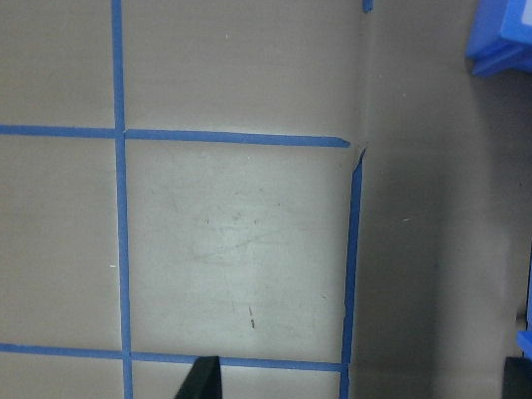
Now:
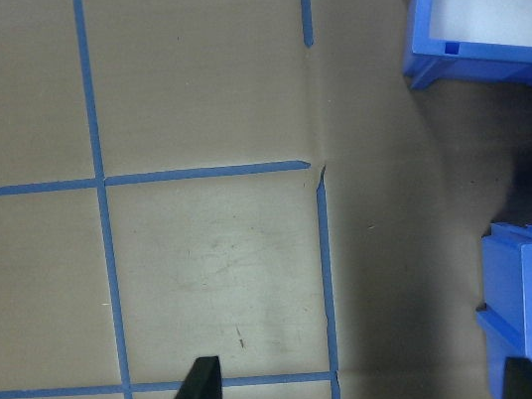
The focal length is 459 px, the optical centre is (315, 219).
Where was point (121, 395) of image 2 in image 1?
[120, 362]
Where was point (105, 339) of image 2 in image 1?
[109, 302]
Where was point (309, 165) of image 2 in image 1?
[348, 144]
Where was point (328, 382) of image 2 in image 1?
[337, 374]
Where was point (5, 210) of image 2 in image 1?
[13, 152]
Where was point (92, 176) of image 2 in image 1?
[112, 126]
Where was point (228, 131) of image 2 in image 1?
[266, 96]
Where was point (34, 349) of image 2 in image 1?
[31, 303]
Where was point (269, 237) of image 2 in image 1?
[296, 216]
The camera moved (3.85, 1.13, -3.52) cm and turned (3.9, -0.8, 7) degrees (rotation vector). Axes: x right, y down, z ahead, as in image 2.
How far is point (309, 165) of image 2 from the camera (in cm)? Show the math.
Same point in image 1: (348, 144)
Lens distortion: small
Corrected for the turn = (348, 144) rotated by (-3.9, 0.8, -7) degrees = (347, 172)
Shift in x = 347 - 309 = 38 px
Pixels from centre = 347 - 315 = 32 px
Depth = (focal length · move right - pixels from centre · move ahead) / shift = (459 · 3.85 - 32 · (-3.52)) / 38 = (1767.15 - (-112.64)) / 38 = 1879.79 / 38 = 49.5 cm
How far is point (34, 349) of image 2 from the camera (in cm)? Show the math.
Same point in image 1: (31, 303)
Lens distortion: small
Corrected for the turn = (31, 303) rotated by (-3.9, 0.8, -7) degrees = (49, 369)
Shift in y = 369 - 349 = 20 px
Pixels from centre = 369 - 219 = 150 px
Depth = (focal length · move down - pixels from centre · move ahead) / shift = (459 · 1.13 - 150 · (-3.52)) / 20 = (518.67 - (-528)) / 20 = 1046.67 / 20 = 52.3 cm
